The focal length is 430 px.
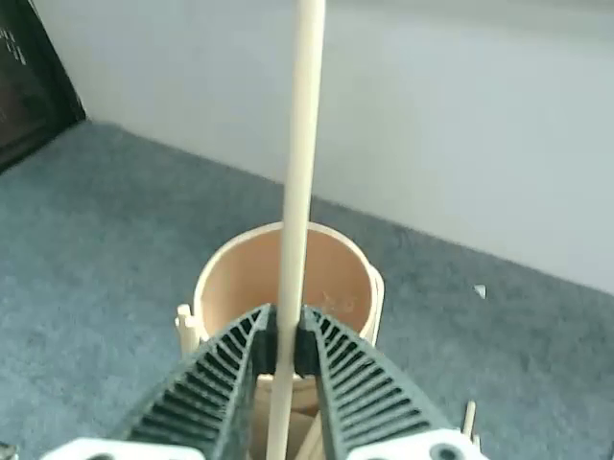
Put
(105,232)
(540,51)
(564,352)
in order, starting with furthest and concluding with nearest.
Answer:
1. (105,232)
2. (564,352)
3. (540,51)

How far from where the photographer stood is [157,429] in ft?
0.262

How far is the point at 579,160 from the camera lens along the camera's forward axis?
305 mm

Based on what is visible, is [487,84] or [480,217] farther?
[480,217]

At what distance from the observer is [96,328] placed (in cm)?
37.1

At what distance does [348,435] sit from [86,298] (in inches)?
14.93

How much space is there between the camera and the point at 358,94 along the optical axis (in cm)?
36.1

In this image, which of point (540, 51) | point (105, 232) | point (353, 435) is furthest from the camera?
point (105, 232)

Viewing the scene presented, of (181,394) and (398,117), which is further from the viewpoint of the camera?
(398,117)

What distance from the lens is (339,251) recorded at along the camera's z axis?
7.33 inches

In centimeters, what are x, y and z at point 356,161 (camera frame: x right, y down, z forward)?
(3.6, -6.6, 41.4)

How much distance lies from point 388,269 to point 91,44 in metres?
0.427

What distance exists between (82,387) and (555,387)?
1.186 ft

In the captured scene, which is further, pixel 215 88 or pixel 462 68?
pixel 215 88

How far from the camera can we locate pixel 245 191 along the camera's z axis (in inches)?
19.02

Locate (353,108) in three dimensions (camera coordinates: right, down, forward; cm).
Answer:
(3.0, -10.5, 37.4)

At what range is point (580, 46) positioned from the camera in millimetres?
257

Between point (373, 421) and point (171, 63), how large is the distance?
461mm

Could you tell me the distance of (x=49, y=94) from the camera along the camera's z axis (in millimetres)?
567

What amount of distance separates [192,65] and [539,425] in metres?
0.440

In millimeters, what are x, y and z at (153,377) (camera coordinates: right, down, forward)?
(-129, 115, 340)

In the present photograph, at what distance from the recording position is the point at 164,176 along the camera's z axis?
19.82 inches

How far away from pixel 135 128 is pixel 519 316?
50.7cm
